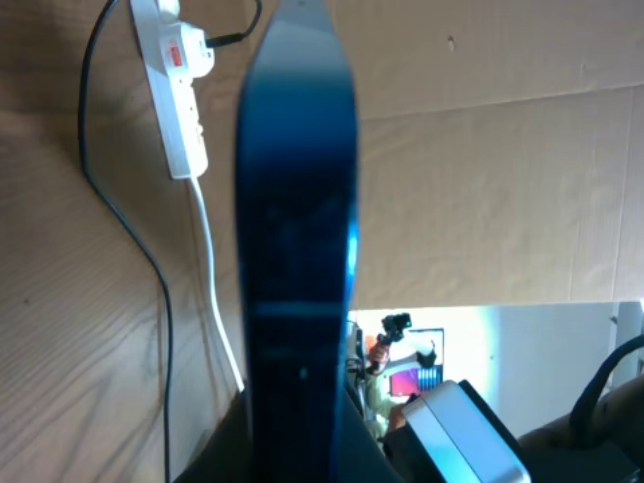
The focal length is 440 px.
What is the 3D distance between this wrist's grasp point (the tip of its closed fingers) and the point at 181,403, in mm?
400

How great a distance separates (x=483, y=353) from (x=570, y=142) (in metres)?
2.997

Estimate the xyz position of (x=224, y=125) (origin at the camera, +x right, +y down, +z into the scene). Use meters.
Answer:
(-0.145, -0.172, 0.639)

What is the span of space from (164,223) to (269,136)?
0.421 meters

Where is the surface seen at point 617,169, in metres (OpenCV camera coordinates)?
(0.533, -0.130, 0.808)

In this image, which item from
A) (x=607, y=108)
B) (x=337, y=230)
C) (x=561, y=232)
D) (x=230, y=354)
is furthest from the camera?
(x=561, y=232)

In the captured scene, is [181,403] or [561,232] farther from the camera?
[561,232]

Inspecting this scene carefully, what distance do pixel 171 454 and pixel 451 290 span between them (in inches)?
26.65

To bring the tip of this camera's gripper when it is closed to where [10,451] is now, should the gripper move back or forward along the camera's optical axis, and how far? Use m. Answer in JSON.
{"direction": "forward", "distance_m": 0.143}

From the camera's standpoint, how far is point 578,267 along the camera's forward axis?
879 mm

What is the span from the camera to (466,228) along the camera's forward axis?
88.4cm

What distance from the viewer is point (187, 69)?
16.16 inches

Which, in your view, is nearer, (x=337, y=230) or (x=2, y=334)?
(x=337, y=230)

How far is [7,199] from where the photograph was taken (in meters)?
0.251

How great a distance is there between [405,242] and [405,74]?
0.326m

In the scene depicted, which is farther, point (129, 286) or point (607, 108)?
point (607, 108)

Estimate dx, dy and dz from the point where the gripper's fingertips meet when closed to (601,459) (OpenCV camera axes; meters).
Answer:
(0.129, 0.062, 0.101)

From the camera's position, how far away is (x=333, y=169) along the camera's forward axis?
0.046m

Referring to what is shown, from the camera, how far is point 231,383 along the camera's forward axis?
22.95 inches

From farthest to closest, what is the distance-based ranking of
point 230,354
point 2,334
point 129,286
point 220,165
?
point 220,165
point 230,354
point 129,286
point 2,334

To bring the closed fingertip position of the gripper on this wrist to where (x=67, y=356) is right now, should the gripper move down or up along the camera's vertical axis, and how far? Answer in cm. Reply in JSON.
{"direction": "down", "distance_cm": 4.5}

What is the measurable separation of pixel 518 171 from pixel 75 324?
78.3cm

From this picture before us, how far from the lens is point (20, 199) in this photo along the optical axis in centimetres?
26.1

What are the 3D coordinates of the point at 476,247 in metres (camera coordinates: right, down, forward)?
(0.311, 0.012, 0.894)

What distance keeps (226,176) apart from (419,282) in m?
0.500

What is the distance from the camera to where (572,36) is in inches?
29.47

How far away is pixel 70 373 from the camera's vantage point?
291mm
